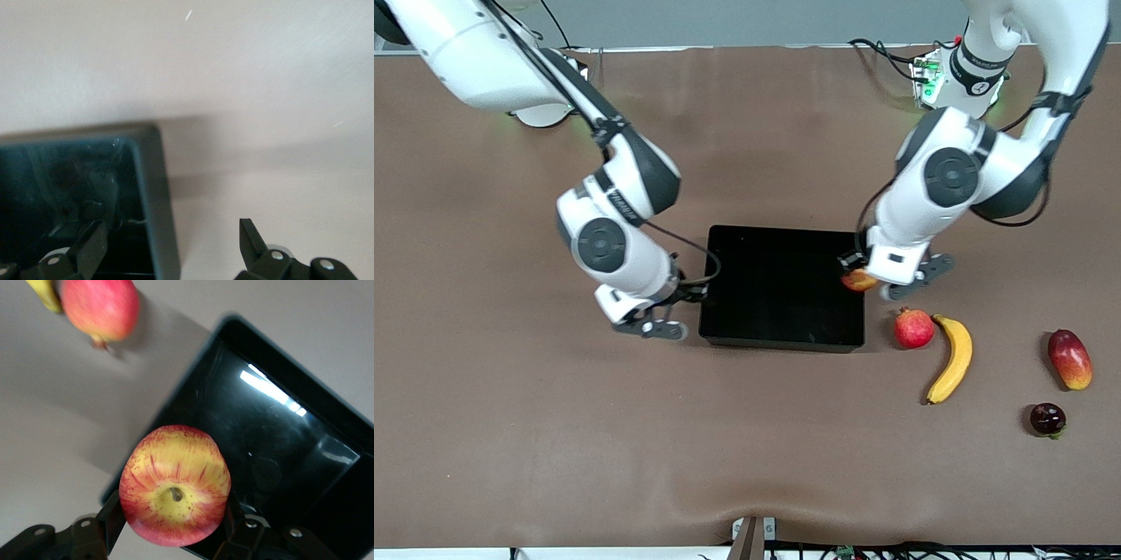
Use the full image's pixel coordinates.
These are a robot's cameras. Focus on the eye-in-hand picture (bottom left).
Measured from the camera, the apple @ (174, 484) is 12.8cm away.
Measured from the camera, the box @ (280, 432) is 33.6cm away.
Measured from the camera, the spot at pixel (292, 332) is 29.6cm away.
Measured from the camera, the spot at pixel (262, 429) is 33.4cm away.
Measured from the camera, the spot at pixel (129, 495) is 13.1cm away.
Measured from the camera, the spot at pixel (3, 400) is 31.1cm away.
